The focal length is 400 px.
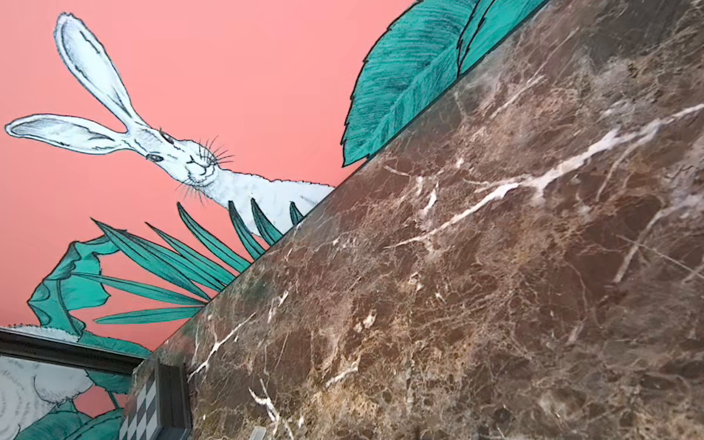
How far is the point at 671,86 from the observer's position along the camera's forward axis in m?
0.212

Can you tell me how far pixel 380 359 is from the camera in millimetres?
310

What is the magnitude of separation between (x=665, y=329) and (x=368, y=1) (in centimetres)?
32.1

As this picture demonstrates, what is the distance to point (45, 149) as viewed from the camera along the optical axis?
471 millimetres

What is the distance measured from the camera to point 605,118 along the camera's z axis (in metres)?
0.237

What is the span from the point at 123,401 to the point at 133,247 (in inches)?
15.99

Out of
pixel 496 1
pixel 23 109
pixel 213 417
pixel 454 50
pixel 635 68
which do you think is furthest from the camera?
pixel 213 417

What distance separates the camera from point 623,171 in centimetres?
21.6

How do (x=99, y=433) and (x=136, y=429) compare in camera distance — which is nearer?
(x=136, y=429)

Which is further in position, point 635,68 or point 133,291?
point 133,291

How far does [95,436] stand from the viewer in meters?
0.772

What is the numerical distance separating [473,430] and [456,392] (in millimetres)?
24

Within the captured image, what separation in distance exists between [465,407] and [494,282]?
0.249ft

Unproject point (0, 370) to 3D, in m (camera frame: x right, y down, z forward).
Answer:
(-0.601, 0.244, 0.744)

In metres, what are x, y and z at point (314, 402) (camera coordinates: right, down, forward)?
(-0.031, 0.151, 0.354)

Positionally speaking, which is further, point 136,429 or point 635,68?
point 136,429

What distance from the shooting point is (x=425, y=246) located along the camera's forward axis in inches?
12.56

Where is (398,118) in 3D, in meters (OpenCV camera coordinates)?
(0.053, -0.103, 0.438)

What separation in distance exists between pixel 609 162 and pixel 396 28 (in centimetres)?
22.7

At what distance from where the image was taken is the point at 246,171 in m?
0.496

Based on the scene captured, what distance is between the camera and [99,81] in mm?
414

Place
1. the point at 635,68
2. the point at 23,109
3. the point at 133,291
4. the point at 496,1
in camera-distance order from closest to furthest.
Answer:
1. the point at 635,68
2. the point at 496,1
3. the point at 23,109
4. the point at 133,291

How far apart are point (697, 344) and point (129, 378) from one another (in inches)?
37.42
